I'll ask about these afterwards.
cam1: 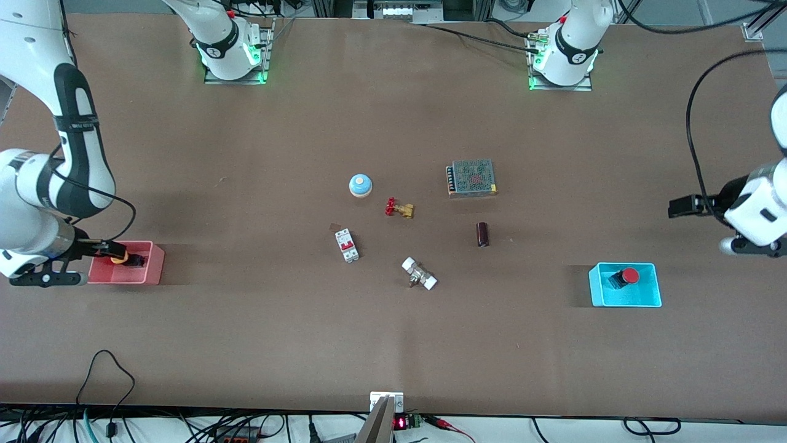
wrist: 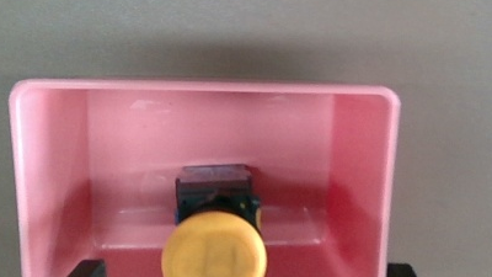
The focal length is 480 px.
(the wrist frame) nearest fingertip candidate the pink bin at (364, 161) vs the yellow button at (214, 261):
yellow button
